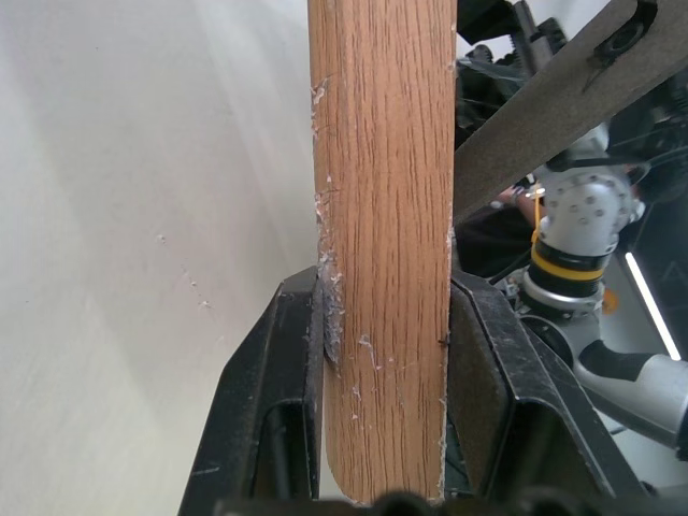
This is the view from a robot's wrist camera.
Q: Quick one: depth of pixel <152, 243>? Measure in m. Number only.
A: 0.168
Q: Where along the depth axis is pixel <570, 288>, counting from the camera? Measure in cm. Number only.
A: 32.4
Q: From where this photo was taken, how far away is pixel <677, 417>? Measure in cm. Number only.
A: 29.5
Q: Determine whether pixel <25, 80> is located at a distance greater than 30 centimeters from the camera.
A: No
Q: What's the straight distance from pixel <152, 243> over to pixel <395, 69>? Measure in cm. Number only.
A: 12.7
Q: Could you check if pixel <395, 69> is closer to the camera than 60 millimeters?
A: No
